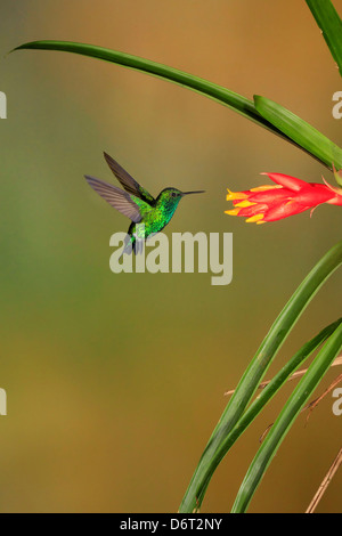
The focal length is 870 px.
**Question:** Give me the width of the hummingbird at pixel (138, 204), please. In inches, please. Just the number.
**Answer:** 3.0

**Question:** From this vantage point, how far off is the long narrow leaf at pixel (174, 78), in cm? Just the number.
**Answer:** 62.8

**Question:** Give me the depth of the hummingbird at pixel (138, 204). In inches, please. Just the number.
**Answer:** 27.7

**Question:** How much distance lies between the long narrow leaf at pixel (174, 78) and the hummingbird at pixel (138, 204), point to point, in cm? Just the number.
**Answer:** 11.8

